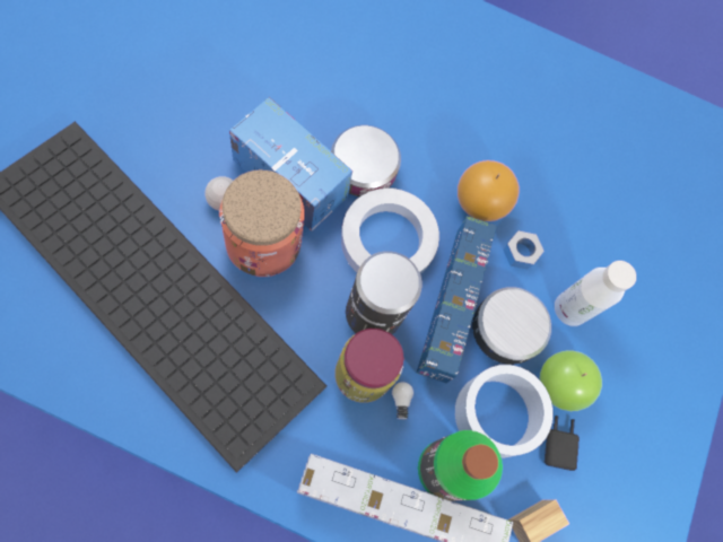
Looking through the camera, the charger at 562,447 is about 74.6 centimetres away.
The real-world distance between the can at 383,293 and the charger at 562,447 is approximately 27.4 centimetres.
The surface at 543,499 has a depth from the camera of 74.1 centimetres.
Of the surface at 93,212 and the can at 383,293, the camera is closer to the can at 383,293.
